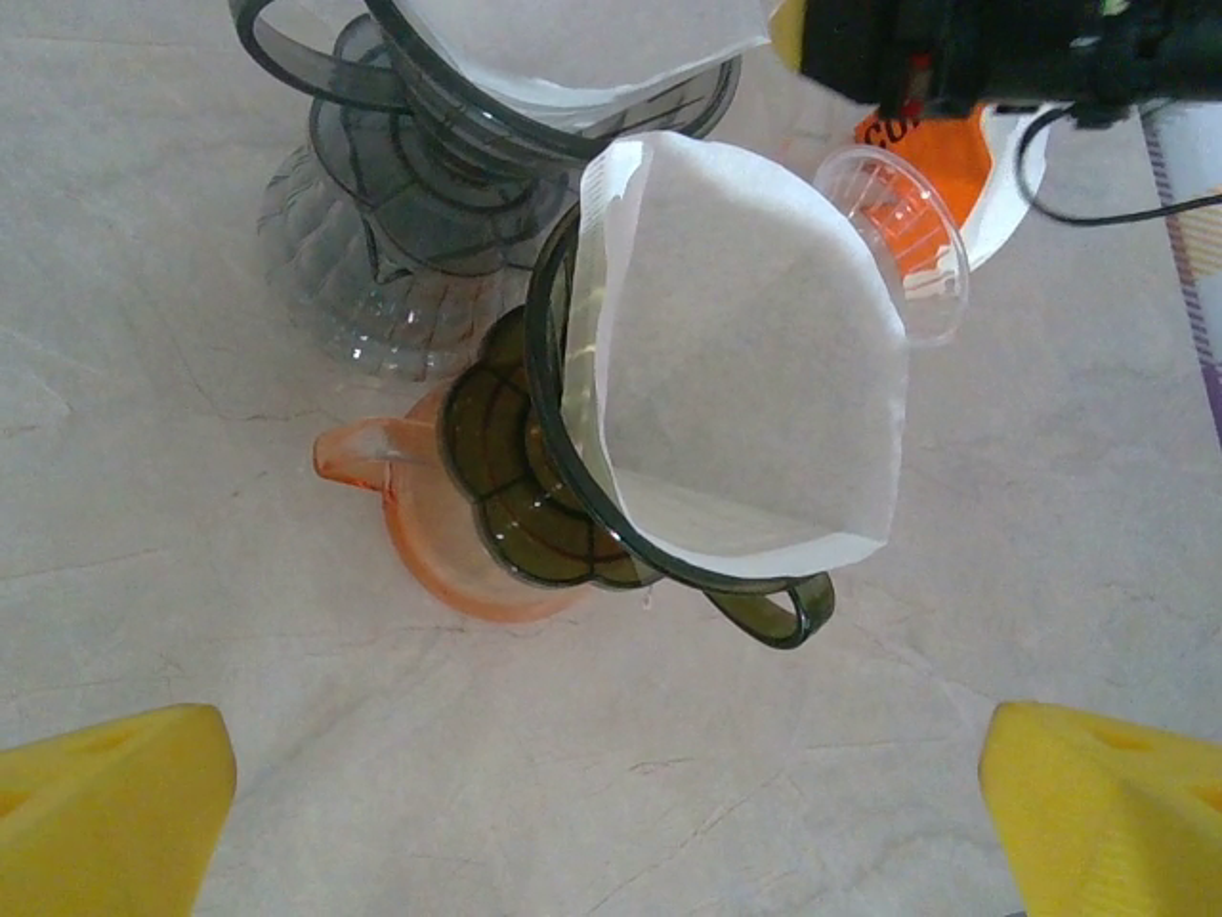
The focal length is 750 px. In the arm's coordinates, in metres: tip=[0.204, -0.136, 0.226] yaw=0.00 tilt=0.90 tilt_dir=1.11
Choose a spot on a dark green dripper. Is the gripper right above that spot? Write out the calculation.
Dark green dripper: pixel (501, 459)
Spot straight below the gripper: (315, 722)
Error right in the picture ~ 0.030 m
Error up in the picture ~ 0.076 m
Picture right, in the arm's axes = (cos(yaw), sin(yaw)) = (cos(0.00), sin(0.00)) = (1.000, 0.000)
Picture up, in the arm's axes = (-sin(yaw), cos(yaw)) = (0.000, 1.000)
Move = error right * picture right + error up * picture up = 0.030 * (1.000, 0.000) + 0.076 * (0.000, 1.000) = (0.030, 0.076) m
Target = tip + move = (0.204, -0.136) + (0.030, 0.076) = (0.234, -0.060) m
Length of the move = sqrt(0.030**2 + 0.076**2) = 0.082 m
Lined up (within 0.02 m)? 0.082 >= 0.02, so no
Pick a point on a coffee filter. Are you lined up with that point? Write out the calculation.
Coffee filter: pixel (755, 363)
Spot straight below the gripper: (315, 722)
Error right in the picture ~ 0.083 m
Error up in the picture ~ 0.097 m
Picture right, in the arm's axes = (cos(yaw), sin(yaw)) = (cos(0.00), sin(0.00)) = (1.000, 0.000)
Picture up, in the arm's axes = (-sin(yaw), cos(yaw)) = (0.000, 1.000)
Move = error right * picture right + error up * picture up = 0.083 * (1.000, 0.000) + 0.097 * (0.000, 1.000) = (0.083, 0.097) m
Target = tip + move = (0.204, -0.136) + (0.083, 0.097) = (0.287, -0.039) m
Length of the move = sqrt(0.083**2 + 0.097**2) = 0.128 m
Lined up (within 0.02 m)? 0.128 >= 0.02, so no
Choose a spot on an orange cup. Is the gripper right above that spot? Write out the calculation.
Orange cup: pixel (424, 535)
Spot straight below the gripper: (315, 722)
Error right in the picture ~ 0.032 m
Error up in the picture ~ 0.070 m
Picture right, in the arm's axes = (cos(yaw), sin(yaw)) = (cos(0.00), sin(0.00)) = (1.000, 0.000)
Picture up, in the arm's axes = (-sin(yaw), cos(yaw)) = (0.000, 1.000)
Move = error right * picture right + error up * picture up = 0.032 * (1.000, 0.000) + 0.070 * (0.000, 1.000) = (0.032, 0.070) m
Target = tip + move = (0.204, -0.136) + (0.032, 0.070) = (0.236, -0.066) m
Length of the move = sqrt(0.032**2 + 0.070**2) = 0.077 m
Lined up (within 0.02 m)? 0.077 >= 0.02, so no
